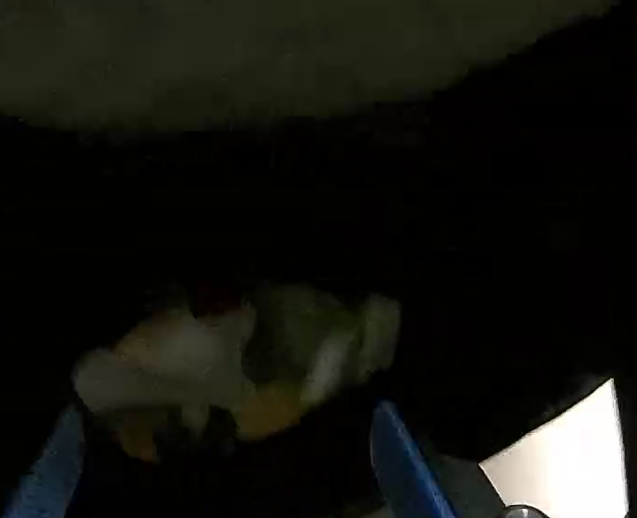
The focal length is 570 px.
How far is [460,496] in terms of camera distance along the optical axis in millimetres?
83

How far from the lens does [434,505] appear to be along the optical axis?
82mm

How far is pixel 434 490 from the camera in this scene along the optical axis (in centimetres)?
8.5

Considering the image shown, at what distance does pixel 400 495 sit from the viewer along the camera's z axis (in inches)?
3.81
